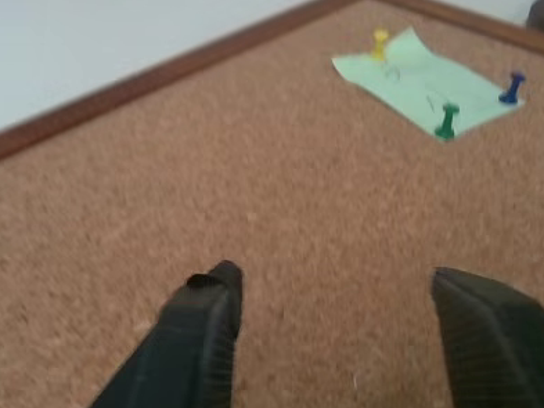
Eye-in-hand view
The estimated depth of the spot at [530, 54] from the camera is 26.4 centimeters.
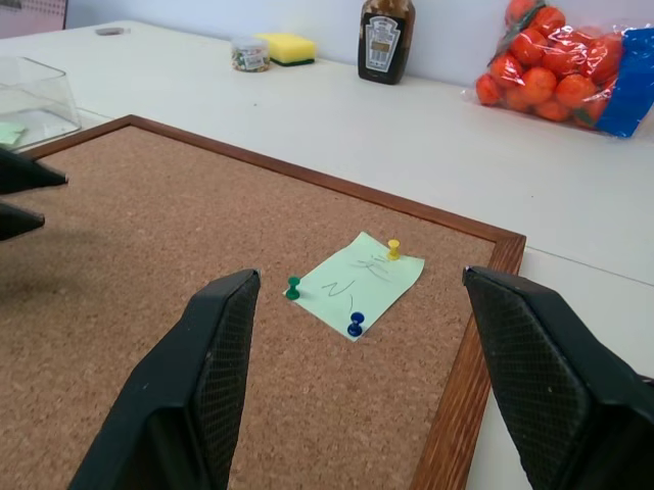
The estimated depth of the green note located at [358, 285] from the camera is 22.9 centimeters.
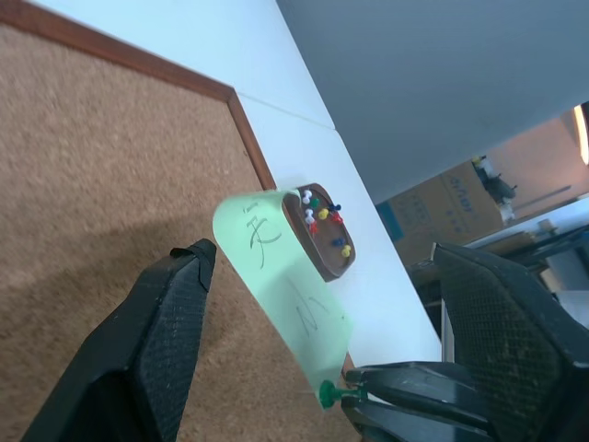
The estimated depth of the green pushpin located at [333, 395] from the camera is 9.8 centimeters.
